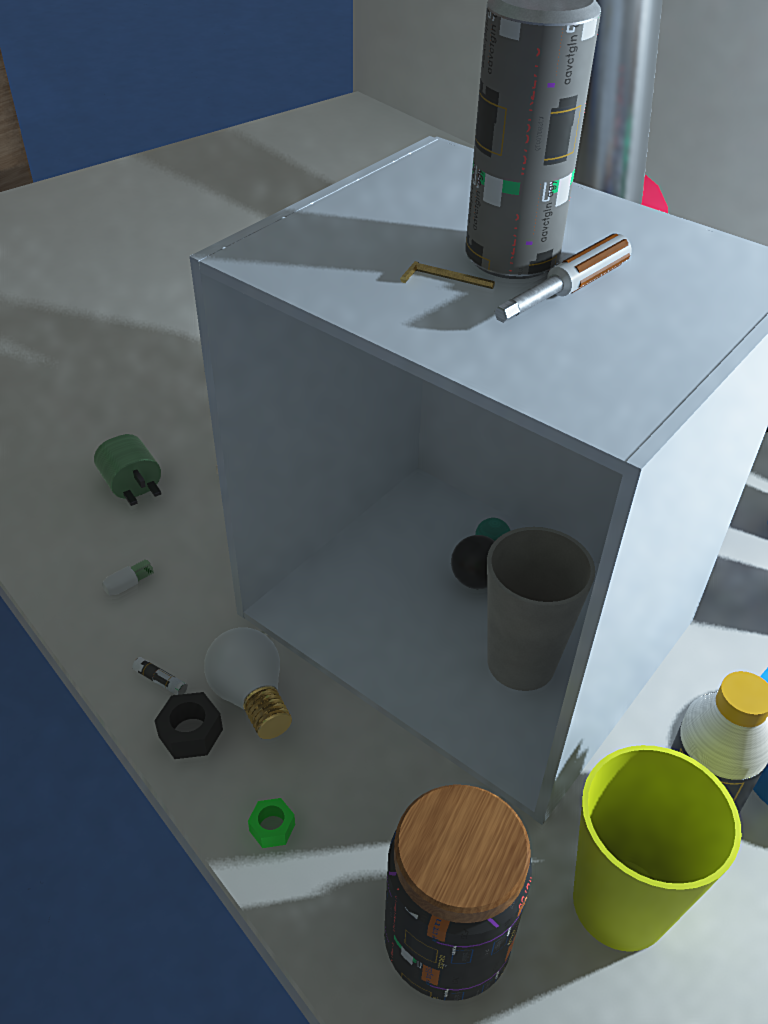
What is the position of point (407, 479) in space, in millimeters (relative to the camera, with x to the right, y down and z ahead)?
(21, -29, 842)

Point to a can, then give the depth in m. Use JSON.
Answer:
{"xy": [528, 132], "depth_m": 0.453}

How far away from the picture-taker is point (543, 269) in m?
0.508

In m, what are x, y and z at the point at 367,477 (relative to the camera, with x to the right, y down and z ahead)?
(-0.014, -0.029, 0.786)

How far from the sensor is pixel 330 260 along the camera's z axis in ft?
1.716

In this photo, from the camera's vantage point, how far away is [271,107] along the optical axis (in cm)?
328.0

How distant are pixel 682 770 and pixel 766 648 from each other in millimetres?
233

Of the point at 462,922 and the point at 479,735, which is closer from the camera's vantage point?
the point at 462,922

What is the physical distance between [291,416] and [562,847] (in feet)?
1.110

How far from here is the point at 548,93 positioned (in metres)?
0.441

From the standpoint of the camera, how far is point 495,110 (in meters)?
0.455

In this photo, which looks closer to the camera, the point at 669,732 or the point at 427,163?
the point at 427,163

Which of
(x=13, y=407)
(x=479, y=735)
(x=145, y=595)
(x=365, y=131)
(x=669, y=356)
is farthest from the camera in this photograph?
(x=365, y=131)

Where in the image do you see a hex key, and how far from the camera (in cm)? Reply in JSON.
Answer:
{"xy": [446, 274], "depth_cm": 50.9}

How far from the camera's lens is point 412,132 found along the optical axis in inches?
56.12

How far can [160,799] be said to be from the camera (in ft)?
2.029

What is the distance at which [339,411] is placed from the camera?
2.312 feet

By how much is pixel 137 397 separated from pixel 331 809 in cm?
49.0

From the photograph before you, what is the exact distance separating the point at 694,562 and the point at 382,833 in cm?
26.9
